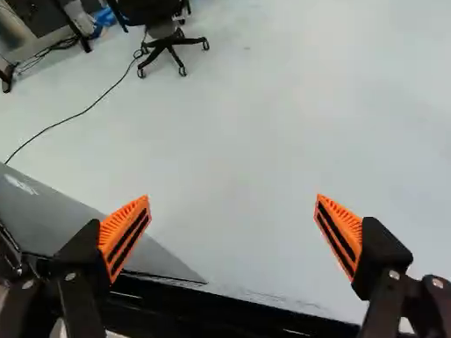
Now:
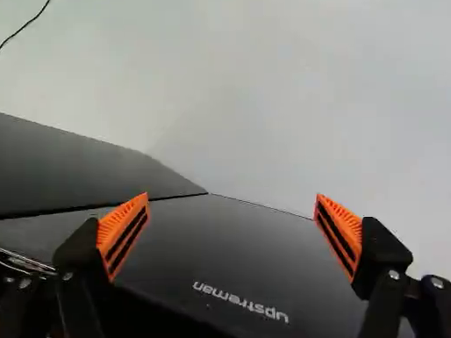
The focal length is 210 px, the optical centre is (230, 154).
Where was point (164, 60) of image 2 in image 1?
[180, 153]
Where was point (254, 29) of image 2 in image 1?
[255, 135]
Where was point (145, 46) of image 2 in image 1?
[165, 142]
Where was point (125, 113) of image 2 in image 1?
[137, 196]
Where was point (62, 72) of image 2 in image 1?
[90, 157]
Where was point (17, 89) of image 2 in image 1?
[44, 168]
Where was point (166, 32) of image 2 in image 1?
[184, 132]
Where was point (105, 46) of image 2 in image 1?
[132, 139]
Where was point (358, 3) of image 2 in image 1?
[336, 121]
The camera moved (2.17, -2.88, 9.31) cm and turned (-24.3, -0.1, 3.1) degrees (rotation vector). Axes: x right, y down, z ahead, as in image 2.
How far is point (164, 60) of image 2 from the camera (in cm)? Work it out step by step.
In image 1: (180, 153)
Lens distortion: small
Corrected for the turn = (180, 153) rotated by (24.3, 0.1, -3.1) degrees = (173, 61)
Disparity in x = 173 - 164 = 9 px, too small to triangulate
Depth by eye ≈ 107.0 cm
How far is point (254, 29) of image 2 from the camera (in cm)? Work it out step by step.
In image 1: (255, 135)
Lens distortion: small
Corrected for the turn = (255, 135) rotated by (24.3, 0.1, -3.1) degrees = (255, 34)
Disparity in y = 34 - 29 = 5 px, too small to triangulate
Depth by eye ≈ 100.4 cm
